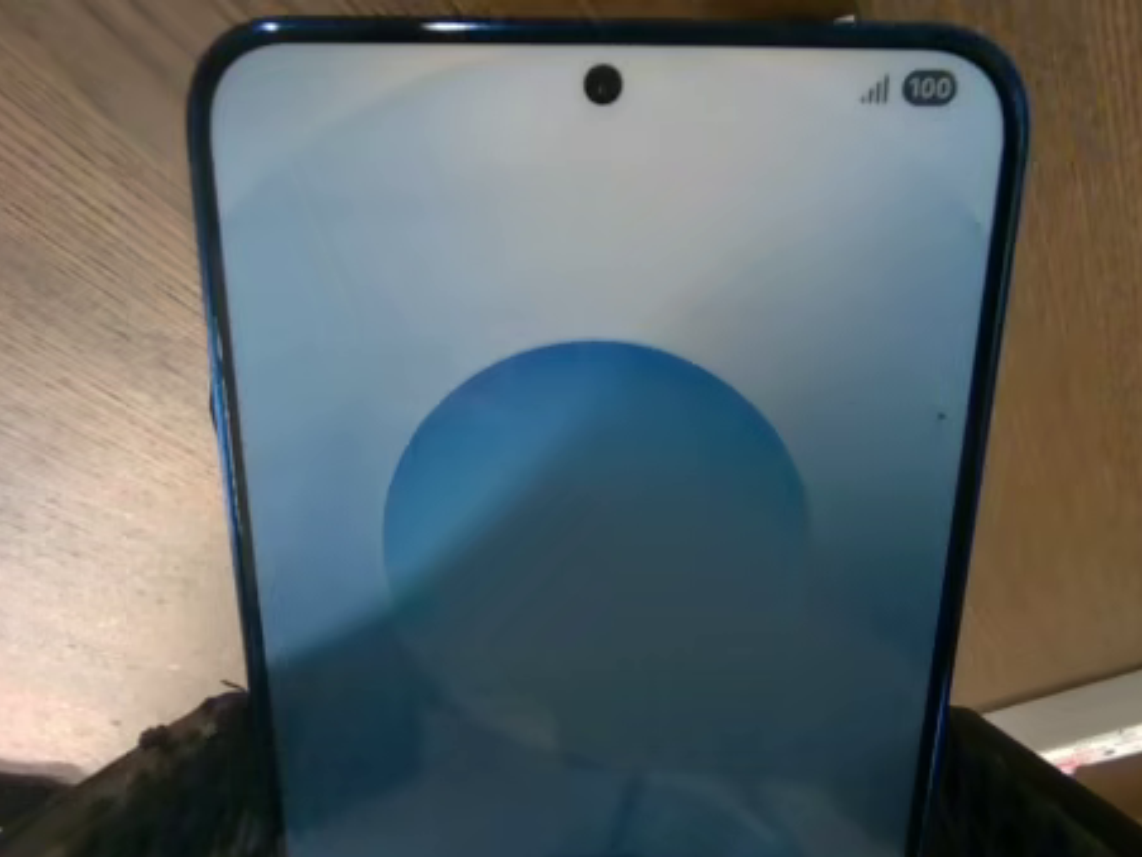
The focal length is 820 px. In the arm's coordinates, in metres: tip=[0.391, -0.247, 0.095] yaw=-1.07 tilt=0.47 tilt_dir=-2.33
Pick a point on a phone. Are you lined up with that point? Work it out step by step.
Phone: pixel (607, 251)
Going straight down, the gripper lands at: (604, 747)
Gap right in the picture ≈ 0.004 m
Gap up in the picture ≈ 0.051 m
Picture right, in the arm's axes = (cos(yaw), sin(yaw)) = (cos(-1.07), sin(-1.07)) = (0.480, -0.877)
Picture up, in the arm's axes = (-sin(yaw), cos(yaw)) = (0.877, 0.480)
Move = gap right × picture right + gap up × picture up = 0.004 × (0.480, -0.877) + 0.051 × (0.877, 0.480) = (0.047, 0.021) m
Target = tip + move = (0.391, -0.247) + (0.047, 0.021) = (0.438, -0.226) m
Distance to move = √(0.047² + 0.021²) = 0.051 m
Lined up (within 0.02 m)? 0.051 ≥ 0.02, so no
